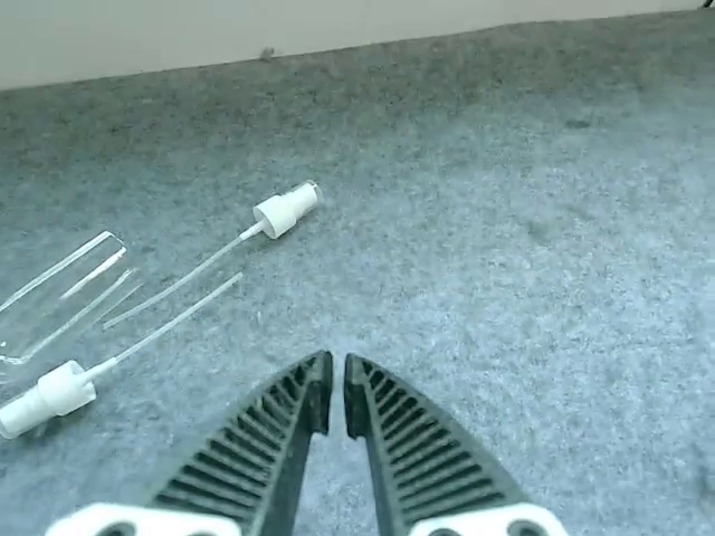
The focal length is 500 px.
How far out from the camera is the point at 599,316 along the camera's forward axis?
0.281m

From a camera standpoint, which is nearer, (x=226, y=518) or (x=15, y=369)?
(x=226, y=518)

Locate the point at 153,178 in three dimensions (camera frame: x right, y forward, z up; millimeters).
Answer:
(-149, 347, 62)

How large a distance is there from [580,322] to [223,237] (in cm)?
21.8

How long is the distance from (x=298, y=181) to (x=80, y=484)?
8.34 inches

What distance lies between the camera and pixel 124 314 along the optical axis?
0.288 metres

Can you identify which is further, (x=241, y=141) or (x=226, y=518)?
(x=241, y=141)

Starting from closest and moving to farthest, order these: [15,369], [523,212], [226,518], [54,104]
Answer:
1. [226,518]
2. [15,369]
3. [523,212]
4. [54,104]

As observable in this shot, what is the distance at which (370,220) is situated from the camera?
322 mm

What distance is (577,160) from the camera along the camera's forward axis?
1.143ft

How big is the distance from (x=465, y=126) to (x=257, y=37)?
0.607 feet

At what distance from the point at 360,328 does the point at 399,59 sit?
24.4 centimetres

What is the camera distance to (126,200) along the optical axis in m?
0.336

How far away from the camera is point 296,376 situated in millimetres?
122

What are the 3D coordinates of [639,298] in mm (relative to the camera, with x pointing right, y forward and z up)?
(153, 287, -17)

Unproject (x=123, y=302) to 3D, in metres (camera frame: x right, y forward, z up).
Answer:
(-0.143, 0.293, -0.019)

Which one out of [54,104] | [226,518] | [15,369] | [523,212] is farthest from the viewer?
[54,104]

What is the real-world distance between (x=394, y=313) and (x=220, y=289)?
103mm

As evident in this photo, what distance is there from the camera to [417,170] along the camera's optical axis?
1.135 feet

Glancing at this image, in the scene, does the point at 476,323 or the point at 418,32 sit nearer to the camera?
the point at 476,323

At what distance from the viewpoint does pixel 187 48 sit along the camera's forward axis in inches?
15.90

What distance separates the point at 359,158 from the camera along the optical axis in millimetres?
354

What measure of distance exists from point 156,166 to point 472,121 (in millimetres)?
228
